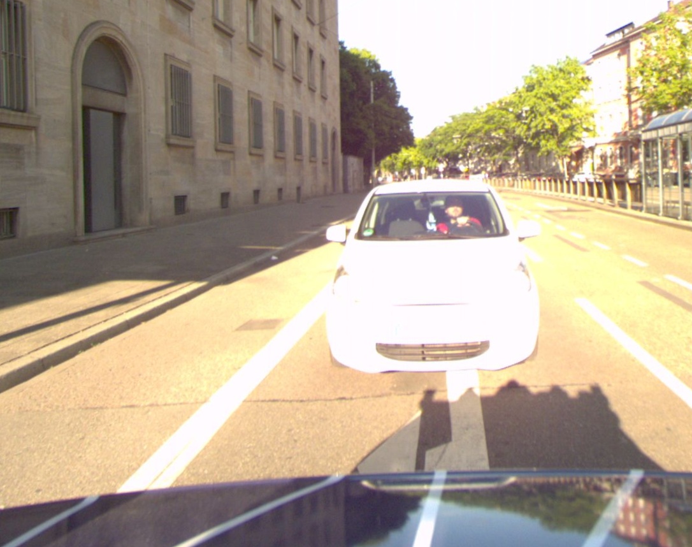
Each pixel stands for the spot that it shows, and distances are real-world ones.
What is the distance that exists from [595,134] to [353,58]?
2846 centimetres

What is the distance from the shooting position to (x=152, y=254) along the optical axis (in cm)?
1241

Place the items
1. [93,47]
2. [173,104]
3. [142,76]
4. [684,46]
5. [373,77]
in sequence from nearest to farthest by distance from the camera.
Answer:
[93,47] → [142,76] → [173,104] → [684,46] → [373,77]

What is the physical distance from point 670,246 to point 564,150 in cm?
5678

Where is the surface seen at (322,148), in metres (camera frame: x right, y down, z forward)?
(-1.23, -7.65, 35.12)

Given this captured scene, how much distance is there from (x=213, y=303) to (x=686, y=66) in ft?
131

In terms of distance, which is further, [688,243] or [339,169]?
[339,169]

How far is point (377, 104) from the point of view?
170ft

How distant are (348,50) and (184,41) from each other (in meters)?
44.7

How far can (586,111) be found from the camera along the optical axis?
5767 cm

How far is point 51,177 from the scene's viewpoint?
39.2ft

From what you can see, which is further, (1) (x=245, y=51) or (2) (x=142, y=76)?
(1) (x=245, y=51)

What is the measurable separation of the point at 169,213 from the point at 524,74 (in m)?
58.8

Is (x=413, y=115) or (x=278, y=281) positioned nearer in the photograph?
(x=278, y=281)

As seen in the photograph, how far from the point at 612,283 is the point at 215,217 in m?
14.1

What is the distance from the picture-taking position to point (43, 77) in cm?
1143

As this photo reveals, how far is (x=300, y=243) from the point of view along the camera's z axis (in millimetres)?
14287

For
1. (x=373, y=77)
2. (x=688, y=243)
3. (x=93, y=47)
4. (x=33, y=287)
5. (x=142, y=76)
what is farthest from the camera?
(x=373, y=77)

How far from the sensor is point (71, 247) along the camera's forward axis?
496 inches

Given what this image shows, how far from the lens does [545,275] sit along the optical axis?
8.84 m

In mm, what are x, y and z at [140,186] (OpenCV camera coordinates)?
(-4845, -2209, 15011)

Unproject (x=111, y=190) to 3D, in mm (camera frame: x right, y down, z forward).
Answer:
(-5229, -2015, 14289)

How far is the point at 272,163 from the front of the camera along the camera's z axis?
998 inches
